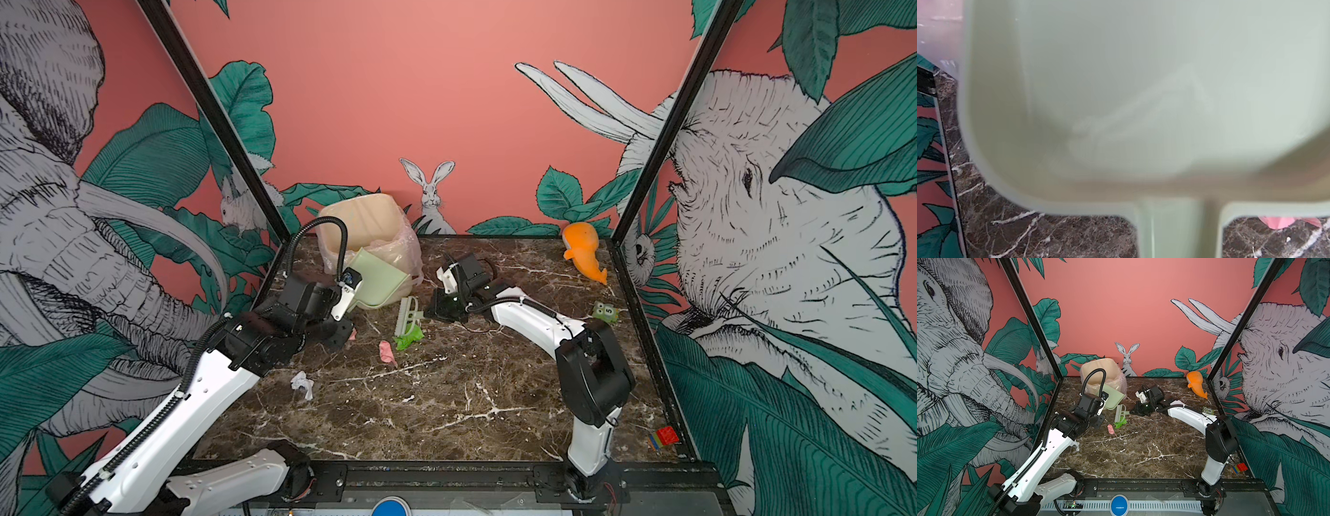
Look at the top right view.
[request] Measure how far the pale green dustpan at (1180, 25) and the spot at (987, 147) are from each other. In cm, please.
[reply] 6.5 cm.
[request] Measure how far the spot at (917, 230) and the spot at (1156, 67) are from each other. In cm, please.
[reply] 53.9 cm.
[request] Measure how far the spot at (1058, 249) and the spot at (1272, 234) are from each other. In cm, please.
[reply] 26.8 cm.
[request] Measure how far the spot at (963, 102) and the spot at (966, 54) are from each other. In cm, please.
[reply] 1.2 cm.
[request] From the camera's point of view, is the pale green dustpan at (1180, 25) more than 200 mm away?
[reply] Nope.
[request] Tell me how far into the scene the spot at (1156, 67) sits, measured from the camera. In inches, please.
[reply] 3.8 in.
